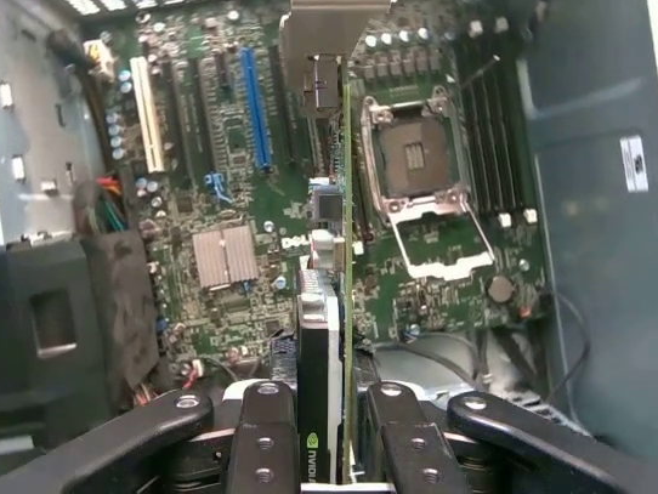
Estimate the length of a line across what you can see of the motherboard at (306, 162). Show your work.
Physical size ≈ 31.3 cm
Opposite edges: (124, 197), (523, 122)
Size in the image = √((523 - 124)² + (197 - 122)²) = 406 px
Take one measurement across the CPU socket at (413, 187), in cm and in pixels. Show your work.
Physical size ≈ 7.6 cm
Opposite edges: (371, 199), (464, 174)
Size in the image = √((464 - 371)² + (199 - 174)²) = 96 px
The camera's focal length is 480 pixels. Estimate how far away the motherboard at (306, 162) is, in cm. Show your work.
Depth = focal length · physical size / size in the image = 480 · 31.3 / 406 = 37.0 cm
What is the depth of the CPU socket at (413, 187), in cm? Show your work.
Depth = focal length · physical size / size in the image = 480 · 7.6 / 96 = 38.0 cm
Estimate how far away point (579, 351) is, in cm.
35.2
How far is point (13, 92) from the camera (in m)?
0.26
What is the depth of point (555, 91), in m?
0.34
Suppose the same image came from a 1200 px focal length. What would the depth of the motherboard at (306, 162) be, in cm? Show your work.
Depth = focal length · physical size / size in the image = 1200 · 31.3 / 406 = 92.5 cm
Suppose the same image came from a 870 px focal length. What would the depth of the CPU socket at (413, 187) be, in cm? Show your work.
Depth = focal length · physical size / size in the image = 870 · 7.6 / 96 = 68.9 cm
